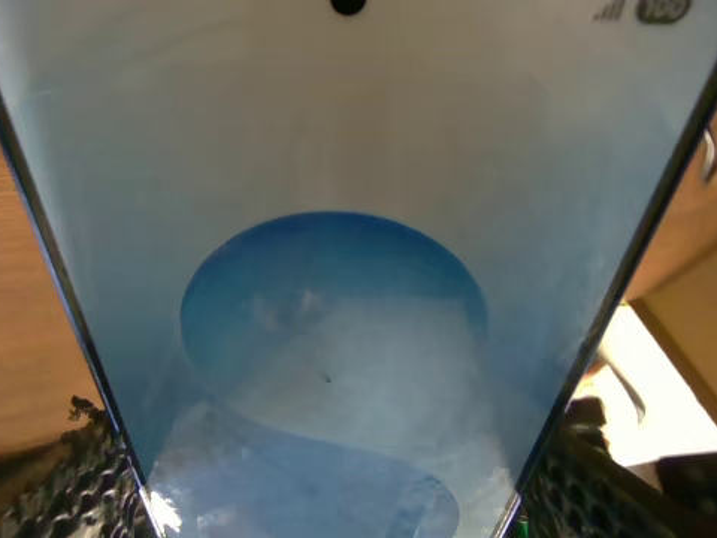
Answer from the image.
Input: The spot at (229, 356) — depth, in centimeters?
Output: Roughly 7.5 cm
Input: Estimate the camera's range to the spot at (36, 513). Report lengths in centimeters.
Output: Roughly 6.2 cm
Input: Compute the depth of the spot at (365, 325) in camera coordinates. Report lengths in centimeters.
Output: Roughly 7.4 cm
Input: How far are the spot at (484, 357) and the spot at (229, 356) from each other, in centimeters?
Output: Roughly 4.0 cm
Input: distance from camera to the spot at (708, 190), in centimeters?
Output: Roughly 48.3 cm
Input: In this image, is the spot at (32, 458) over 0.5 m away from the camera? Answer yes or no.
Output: No
